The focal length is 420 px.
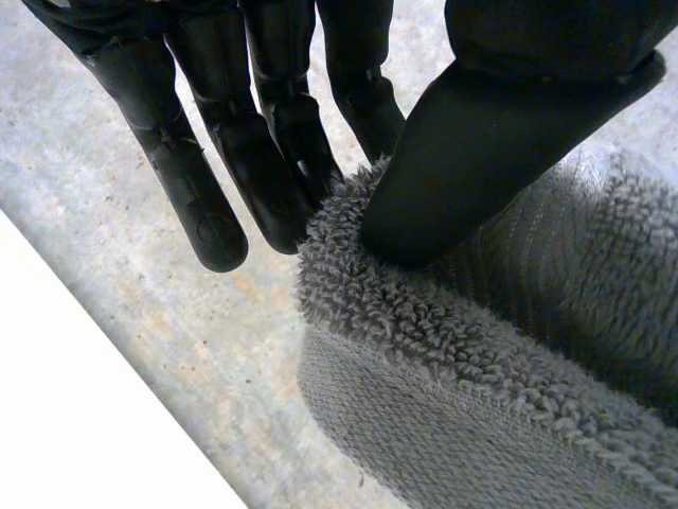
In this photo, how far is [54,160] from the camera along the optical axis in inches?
28.16

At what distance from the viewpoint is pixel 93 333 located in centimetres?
65.4

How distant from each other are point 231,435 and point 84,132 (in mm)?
577

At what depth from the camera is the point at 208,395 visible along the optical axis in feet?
2.157

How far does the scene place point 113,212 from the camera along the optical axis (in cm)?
70.3

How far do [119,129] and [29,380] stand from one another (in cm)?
42.9

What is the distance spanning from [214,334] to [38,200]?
384 millimetres

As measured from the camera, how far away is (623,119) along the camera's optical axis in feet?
2.384

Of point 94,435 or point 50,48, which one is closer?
point 94,435

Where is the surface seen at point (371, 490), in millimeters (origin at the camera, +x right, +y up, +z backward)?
(49, -361, -641)

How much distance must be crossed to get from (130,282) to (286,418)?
1.107ft

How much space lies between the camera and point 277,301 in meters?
0.678

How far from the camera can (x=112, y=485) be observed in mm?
607

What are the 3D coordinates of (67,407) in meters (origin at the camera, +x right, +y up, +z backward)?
(-0.410, -0.225, -0.620)

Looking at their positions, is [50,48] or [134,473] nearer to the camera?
[134,473]

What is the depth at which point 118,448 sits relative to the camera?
61.9cm
